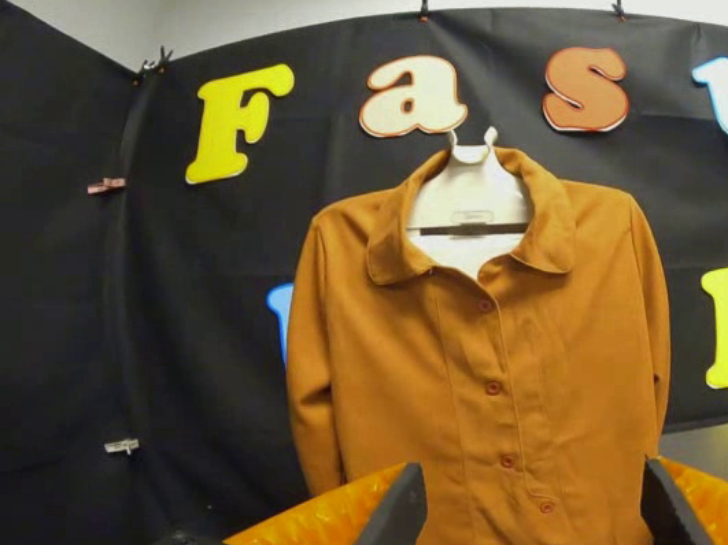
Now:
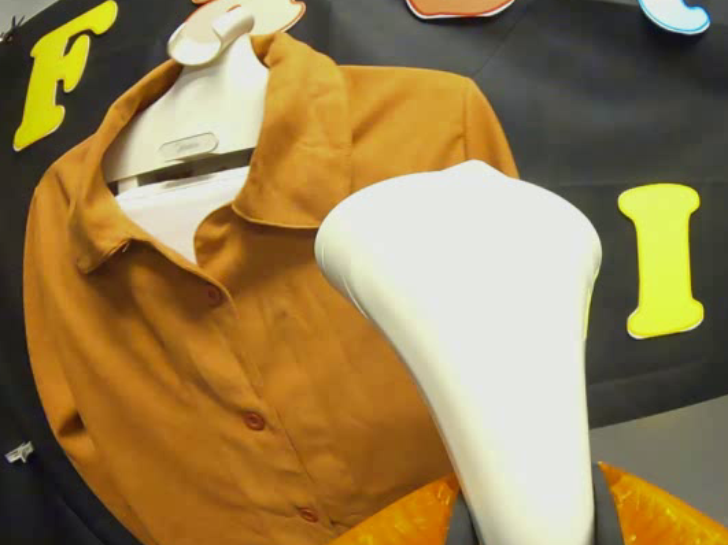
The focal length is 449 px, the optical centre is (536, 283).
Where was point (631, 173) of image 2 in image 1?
[712, 259]
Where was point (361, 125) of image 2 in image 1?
[578, 218]
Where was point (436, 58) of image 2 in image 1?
[571, 163]
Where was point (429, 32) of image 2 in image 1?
[563, 141]
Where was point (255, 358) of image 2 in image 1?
[506, 346]
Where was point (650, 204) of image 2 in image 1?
[726, 283]
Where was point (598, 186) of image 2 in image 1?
[688, 269]
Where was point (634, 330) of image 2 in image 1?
[711, 382]
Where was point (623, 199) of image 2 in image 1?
[705, 279]
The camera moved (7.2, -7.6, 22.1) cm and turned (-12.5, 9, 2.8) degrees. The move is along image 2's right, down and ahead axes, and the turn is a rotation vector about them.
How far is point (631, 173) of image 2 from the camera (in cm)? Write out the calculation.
Match in image 1: (712, 259)
Lens distortion: too large to triangulate
Depth ≈ 78.5 cm
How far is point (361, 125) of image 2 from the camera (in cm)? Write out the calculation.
Match in image 1: (578, 218)
Lens distortion: too large to triangulate
Depth ≈ 24.7 cm
